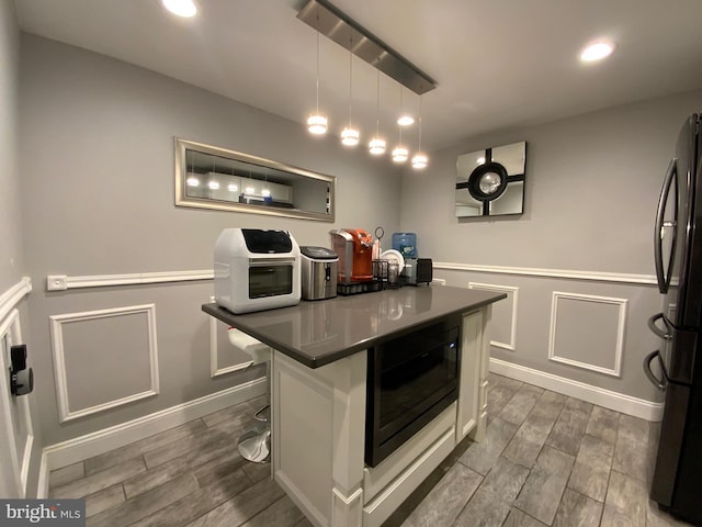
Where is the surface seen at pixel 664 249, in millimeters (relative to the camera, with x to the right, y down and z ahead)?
(2355, -103, 2094)

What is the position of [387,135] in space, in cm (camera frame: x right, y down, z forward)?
(38, -133, 290)

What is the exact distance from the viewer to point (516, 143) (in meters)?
2.61

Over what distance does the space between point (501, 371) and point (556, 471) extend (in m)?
1.25

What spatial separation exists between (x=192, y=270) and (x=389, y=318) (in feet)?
5.13

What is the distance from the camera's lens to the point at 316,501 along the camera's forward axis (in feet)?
3.87

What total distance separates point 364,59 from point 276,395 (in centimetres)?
190

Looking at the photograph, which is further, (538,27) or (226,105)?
(226,105)

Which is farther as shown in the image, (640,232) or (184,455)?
(640,232)

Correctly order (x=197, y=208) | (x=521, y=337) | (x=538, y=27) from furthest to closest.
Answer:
(x=521, y=337) → (x=197, y=208) → (x=538, y=27)

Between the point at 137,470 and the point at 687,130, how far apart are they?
3.36 metres

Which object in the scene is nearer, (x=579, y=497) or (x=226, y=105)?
(x=579, y=497)

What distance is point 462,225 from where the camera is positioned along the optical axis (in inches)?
121

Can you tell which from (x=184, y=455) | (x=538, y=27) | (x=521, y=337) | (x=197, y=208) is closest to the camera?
(x=538, y=27)

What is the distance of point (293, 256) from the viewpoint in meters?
1.38

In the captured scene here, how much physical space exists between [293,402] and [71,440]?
1.46 metres

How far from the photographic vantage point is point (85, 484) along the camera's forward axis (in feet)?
4.82

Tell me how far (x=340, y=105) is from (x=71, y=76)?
5.40 feet

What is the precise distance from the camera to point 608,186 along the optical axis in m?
2.22

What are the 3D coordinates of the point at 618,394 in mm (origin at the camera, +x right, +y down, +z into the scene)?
(2126, 1044, 2217)

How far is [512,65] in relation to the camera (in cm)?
171

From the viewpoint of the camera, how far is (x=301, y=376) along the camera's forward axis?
119 centimetres

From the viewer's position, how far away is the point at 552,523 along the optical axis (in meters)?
1.30
